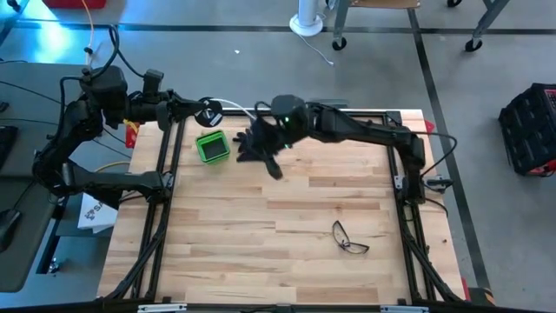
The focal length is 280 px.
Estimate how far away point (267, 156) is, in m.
0.686
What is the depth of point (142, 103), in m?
0.591
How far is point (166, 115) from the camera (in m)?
0.546
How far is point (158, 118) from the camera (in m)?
0.545
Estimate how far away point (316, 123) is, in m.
0.655
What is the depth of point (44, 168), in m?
0.628
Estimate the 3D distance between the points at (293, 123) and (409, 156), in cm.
30.2
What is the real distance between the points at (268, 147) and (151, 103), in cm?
27.0
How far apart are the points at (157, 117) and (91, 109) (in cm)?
13.4
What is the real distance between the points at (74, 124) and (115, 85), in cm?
12.4
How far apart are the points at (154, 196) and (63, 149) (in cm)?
36.5
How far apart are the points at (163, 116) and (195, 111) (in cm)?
10.3
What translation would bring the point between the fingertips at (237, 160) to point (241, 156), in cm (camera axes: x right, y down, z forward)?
1.0, -0.9, -0.9
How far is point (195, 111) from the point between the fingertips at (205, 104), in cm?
2.9
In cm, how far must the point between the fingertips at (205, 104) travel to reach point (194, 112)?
3.3
